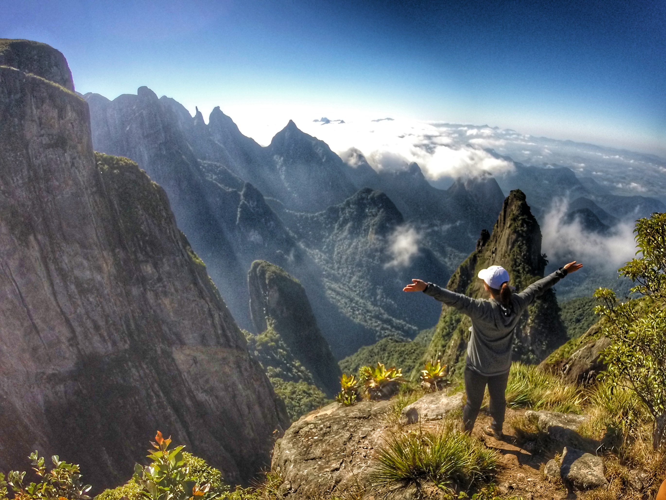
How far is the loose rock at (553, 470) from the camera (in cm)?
463.7
